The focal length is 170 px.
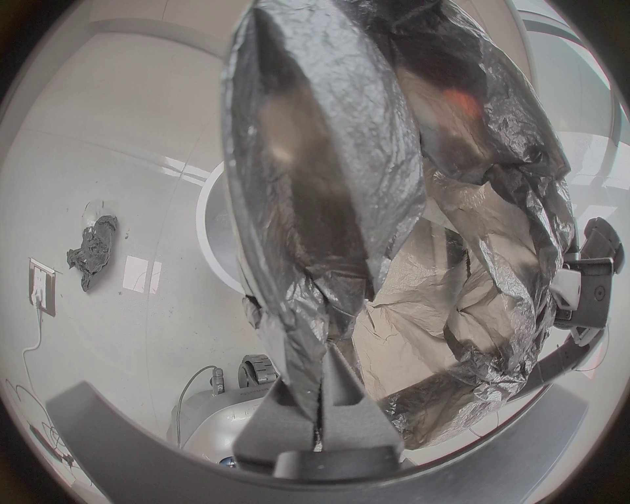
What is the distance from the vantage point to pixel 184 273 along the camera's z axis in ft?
1.158

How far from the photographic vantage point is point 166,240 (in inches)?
12.73

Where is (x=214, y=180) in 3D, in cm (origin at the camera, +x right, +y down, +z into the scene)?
(-12.7, -8.9, 18.5)

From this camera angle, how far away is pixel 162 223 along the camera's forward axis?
0.313 metres

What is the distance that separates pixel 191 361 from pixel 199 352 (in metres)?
0.036

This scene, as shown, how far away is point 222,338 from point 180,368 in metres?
0.156

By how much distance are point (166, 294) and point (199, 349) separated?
174mm

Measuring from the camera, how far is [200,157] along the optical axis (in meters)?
0.356

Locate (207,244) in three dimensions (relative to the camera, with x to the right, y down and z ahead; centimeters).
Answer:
(-13.0, -0.8, 18.4)

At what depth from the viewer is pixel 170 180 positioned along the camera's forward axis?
1.034ft

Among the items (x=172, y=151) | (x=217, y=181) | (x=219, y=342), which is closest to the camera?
(x=217, y=181)

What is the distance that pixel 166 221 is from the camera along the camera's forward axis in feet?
1.051

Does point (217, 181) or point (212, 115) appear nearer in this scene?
point (217, 181)

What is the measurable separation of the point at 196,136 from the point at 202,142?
1.02 inches

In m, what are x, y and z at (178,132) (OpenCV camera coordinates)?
(-0.356, -0.311, 0.307)

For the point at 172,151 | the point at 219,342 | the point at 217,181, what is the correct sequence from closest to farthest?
the point at 217,181 < the point at 172,151 < the point at 219,342

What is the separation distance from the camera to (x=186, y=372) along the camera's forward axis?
33.5 cm

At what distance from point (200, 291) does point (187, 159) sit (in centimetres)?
34.1

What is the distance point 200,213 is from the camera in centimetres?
17.7

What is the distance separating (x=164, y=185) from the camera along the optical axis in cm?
30.8

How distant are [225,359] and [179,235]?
37.0 centimetres

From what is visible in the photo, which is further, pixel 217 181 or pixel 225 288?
pixel 225 288

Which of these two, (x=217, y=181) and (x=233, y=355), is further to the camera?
(x=233, y=355)
